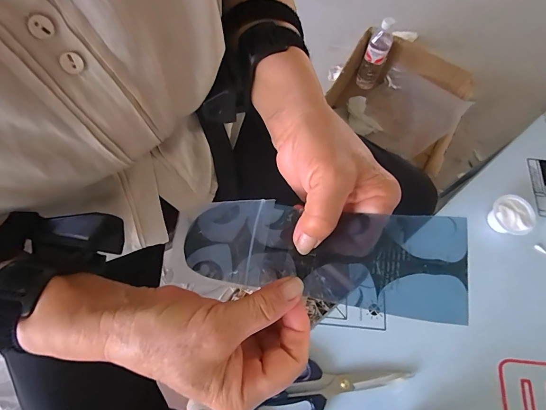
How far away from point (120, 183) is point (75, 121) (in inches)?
4.03

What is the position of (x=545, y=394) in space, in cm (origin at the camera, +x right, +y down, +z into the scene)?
(32.3, 22.4, 38.9)

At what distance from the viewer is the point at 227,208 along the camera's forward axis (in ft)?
0.843

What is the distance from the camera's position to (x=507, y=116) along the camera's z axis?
3.544ft

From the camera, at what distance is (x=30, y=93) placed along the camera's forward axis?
0.180 metres

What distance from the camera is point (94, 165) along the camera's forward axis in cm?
23.7

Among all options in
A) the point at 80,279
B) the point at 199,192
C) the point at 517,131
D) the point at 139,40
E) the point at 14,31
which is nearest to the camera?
the point at 14,31

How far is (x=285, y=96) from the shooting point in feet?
0.802

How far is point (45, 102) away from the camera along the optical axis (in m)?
0.186

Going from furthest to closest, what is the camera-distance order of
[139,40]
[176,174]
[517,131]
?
[517,131] → [176,174] → [139,40]

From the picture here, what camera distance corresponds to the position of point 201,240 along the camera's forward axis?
0.261 metres

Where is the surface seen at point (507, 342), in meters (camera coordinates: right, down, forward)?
(0.288, 0.169, 0.404)

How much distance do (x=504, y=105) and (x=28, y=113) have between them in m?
1.338

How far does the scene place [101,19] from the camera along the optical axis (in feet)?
0.586

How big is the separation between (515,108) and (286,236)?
3.925 ft

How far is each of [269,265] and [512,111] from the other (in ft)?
3.961

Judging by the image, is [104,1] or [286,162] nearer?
[104,1]

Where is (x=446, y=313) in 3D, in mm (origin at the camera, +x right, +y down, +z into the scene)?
(93, 58, 176)

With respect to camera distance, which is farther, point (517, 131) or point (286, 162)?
point (517, 131)

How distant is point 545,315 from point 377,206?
370 millimetres

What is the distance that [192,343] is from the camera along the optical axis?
0.176 metres

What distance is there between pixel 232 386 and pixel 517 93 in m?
1.342

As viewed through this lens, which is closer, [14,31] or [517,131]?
[14,31]
